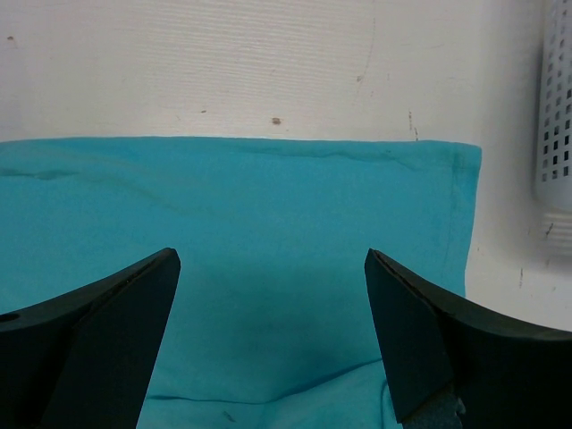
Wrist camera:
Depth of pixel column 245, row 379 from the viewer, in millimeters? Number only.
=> 261
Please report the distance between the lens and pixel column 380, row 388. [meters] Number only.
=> 0.265
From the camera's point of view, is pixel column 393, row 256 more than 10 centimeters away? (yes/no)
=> Yes.
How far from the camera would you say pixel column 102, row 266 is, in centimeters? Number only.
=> 25.8
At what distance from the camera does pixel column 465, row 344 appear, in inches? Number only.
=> 2.7
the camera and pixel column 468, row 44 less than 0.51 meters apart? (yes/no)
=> Yes.
